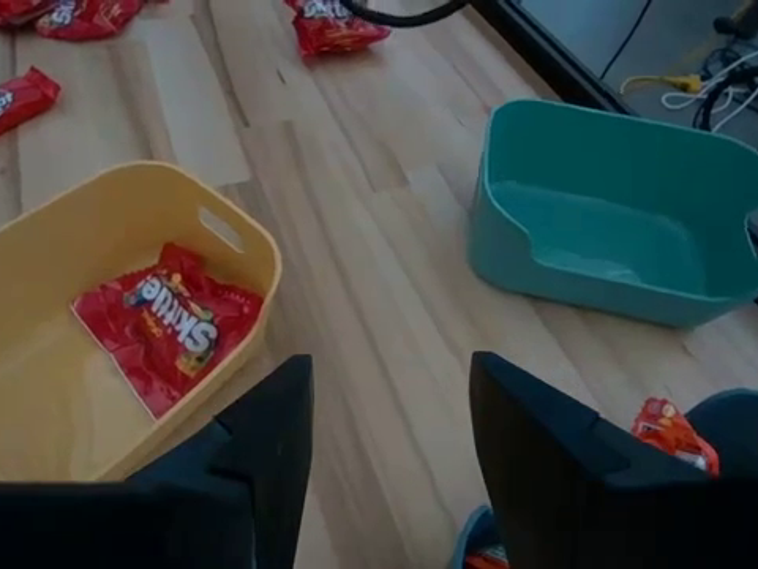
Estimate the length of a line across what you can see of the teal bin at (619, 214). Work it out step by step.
Actual size ≈ 11.2 cm
Edges: (624, 315), (664, 121)
Size in the image = √((664 − 624)² + (315 − 121)²) = 198 px
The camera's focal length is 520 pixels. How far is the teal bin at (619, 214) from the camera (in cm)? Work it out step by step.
Distance from the camera = focal length × actual size ÷ size in the image = 520 × 11.2 ÷ 198 = 29.4 cm
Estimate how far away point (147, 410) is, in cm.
23.2
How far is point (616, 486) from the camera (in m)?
0.057
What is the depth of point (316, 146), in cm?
34.5
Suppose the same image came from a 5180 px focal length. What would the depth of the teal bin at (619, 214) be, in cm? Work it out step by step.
Distance from the camera = focal length × actual size ÷ size in the image = 5180 × 11.2 ÷ 198 = 293.0 cm
